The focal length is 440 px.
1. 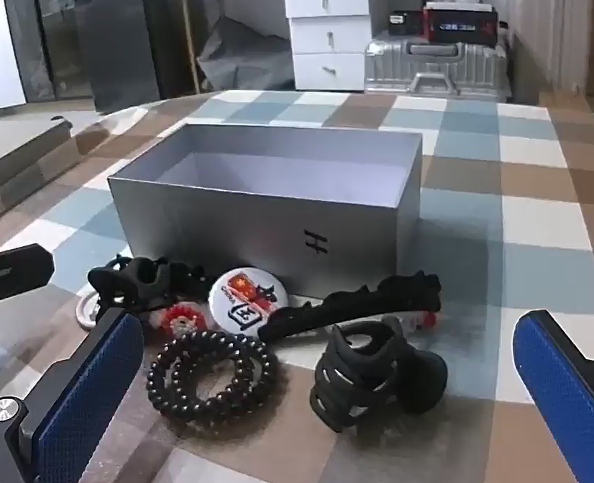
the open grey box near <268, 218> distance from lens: 22.9 cm
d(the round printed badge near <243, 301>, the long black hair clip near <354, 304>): 6.1 cm
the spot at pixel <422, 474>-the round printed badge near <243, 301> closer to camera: The spot at pixel <422, 474>
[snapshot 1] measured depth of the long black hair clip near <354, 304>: 21.2 cm
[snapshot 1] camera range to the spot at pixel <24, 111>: 248.6 cm
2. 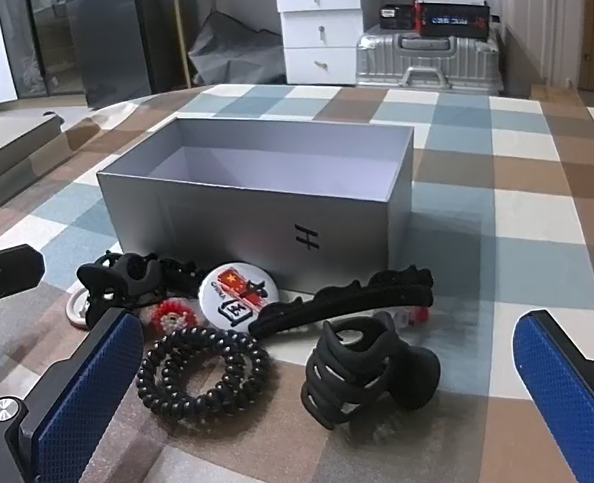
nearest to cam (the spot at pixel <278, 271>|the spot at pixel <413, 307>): The spot at pixel <413, 307>
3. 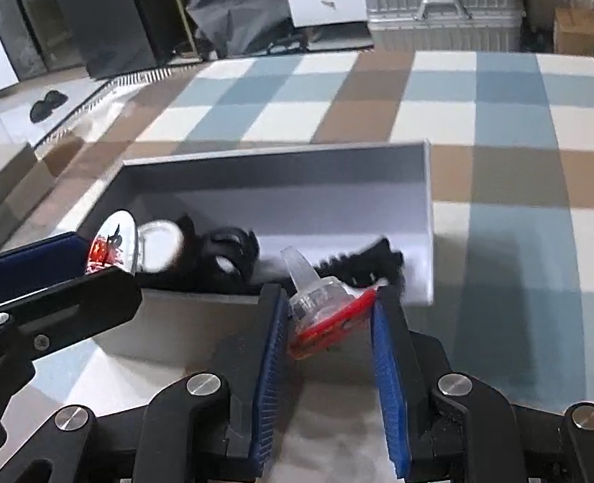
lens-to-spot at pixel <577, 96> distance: 30.5 cm
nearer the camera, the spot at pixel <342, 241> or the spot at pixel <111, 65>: The spot at pixel <342, 241>
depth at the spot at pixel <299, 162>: 22.7 cm
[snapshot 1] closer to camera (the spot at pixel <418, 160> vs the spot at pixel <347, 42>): The spot at pixel <418, 160>
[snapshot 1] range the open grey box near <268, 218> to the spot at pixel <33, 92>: 293.0 cm
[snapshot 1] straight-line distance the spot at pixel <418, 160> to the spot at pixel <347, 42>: 147.7 cm
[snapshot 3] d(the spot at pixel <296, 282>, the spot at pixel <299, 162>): 10.5 cm
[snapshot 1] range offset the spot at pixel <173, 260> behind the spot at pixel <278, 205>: 5.7 cm
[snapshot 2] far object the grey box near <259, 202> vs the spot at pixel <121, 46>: The spot at pixel <121, 46>
